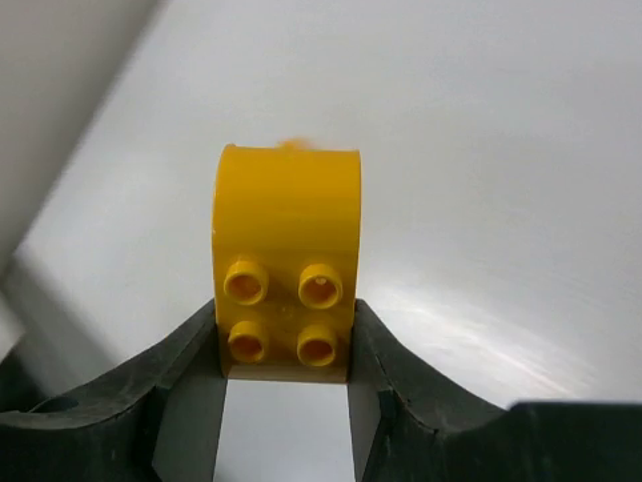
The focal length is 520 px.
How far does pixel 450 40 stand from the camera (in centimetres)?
46.4

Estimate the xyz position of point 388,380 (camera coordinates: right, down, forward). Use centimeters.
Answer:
(1.1, 2.3, 8.7)

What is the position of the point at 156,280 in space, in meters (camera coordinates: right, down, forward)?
(-0.176, 0.042, 0.555)

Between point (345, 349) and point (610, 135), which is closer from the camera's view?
point (345, 349)

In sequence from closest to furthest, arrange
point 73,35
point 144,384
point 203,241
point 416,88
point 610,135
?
point 144,384, point 610,135, point 416,88, point 203,241, point 73,35

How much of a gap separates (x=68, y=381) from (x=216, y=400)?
20.50 inches

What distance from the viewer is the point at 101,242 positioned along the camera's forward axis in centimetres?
64.0

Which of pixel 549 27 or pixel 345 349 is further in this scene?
pixel 549 27

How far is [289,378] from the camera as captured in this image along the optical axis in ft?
0.424

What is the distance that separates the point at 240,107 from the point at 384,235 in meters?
0.265

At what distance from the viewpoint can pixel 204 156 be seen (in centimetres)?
59.3

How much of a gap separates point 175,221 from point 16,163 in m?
0.325

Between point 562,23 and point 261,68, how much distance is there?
320mm

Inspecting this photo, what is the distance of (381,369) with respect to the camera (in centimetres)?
9.2

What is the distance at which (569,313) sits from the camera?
0.328 metres

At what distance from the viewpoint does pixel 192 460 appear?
98 millimetres

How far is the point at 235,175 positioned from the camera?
0.381 ft

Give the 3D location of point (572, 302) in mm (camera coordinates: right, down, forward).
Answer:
(157, 39, 329)

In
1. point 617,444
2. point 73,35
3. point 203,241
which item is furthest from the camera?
point 73,35

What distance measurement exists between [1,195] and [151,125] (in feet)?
0.832

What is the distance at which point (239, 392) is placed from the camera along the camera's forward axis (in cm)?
44.1

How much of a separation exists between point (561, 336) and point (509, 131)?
160mm
